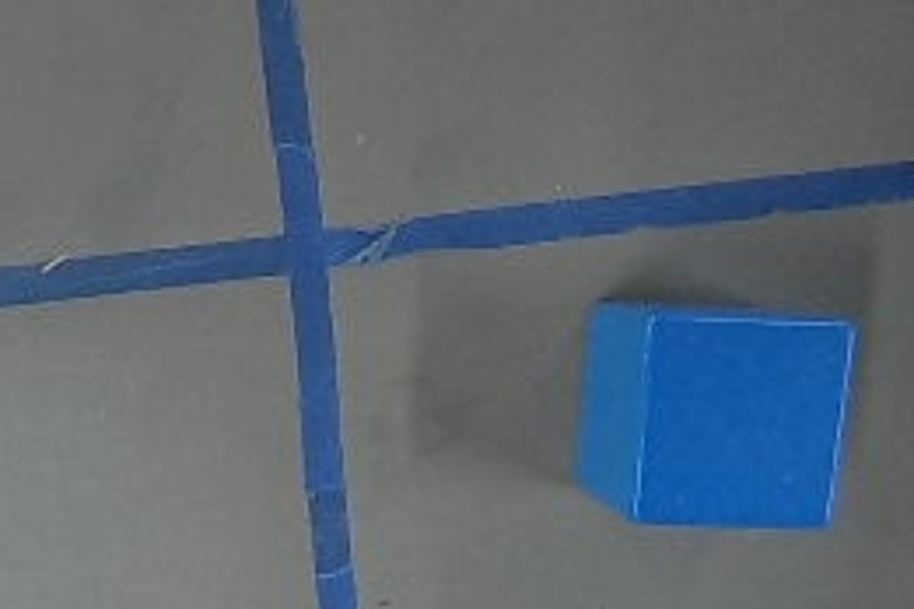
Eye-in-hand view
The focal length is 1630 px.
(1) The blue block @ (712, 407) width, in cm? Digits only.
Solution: 6.3
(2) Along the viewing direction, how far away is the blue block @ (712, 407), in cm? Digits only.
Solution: 37.4
